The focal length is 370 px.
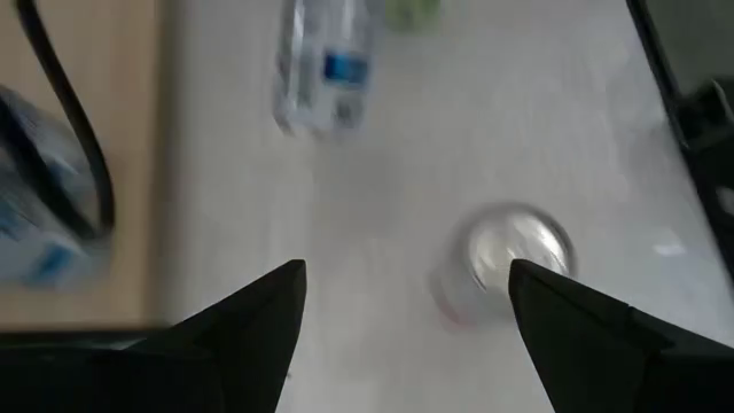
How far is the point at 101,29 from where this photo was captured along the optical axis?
35.0 cm

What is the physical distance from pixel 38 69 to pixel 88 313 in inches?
9.46

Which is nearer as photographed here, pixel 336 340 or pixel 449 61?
pixel 336 340

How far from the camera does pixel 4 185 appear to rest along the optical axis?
214 mm

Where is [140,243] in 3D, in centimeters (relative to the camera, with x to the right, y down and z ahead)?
(-17.5, 2.6, 28.1)

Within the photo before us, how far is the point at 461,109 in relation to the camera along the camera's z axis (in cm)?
35.4

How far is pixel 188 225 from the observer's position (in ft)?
1.08

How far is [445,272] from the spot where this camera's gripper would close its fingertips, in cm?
20.6

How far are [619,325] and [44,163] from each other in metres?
0.33

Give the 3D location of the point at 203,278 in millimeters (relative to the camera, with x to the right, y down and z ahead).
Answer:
(-142, 58, 314)

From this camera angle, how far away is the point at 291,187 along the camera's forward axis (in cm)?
33.7

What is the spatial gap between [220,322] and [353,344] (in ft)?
0.79

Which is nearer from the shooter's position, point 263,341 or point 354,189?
point 263,341

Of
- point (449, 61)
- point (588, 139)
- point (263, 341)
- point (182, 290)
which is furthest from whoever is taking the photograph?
point (449, 61)

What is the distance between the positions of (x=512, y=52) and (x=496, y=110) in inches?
2.84

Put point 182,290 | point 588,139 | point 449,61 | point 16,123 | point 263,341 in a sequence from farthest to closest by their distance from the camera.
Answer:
point 449,61 > point 588,139 > point 182,290 > point 16,123 > point 263,341

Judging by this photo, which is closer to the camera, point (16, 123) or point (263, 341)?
point (263, 341)

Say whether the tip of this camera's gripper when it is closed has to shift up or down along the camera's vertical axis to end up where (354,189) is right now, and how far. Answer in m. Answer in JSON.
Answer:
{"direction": "up", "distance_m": 0.037}

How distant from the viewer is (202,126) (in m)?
0.36

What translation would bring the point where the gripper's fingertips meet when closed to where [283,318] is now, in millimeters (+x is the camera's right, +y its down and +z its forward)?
(-30, 6, -23)

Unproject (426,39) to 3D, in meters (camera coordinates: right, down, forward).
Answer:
(0.057, -0.177, 0.383)

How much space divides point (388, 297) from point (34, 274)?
23.7 centimetres

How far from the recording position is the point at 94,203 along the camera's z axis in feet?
0.95

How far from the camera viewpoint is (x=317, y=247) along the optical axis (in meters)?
0.32

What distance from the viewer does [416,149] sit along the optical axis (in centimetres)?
34.3

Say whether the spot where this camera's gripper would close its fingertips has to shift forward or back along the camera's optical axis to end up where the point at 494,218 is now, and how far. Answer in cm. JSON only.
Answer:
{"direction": "forward", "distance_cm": 8.3}

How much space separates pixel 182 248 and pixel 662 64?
1.583 feet
